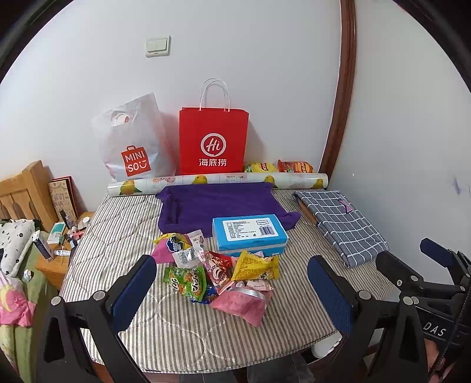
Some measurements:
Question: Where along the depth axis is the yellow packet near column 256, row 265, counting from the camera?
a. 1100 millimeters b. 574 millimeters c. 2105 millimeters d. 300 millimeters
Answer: d.

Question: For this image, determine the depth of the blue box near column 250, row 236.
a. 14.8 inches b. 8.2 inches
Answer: a.

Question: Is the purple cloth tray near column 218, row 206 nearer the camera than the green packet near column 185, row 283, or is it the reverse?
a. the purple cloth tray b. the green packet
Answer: b.

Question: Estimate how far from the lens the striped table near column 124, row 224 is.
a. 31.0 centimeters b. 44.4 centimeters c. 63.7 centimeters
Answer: b.

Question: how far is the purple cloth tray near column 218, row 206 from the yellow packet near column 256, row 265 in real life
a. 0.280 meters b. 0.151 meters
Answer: a.

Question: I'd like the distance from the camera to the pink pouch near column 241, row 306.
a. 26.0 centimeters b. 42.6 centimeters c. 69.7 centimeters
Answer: a.

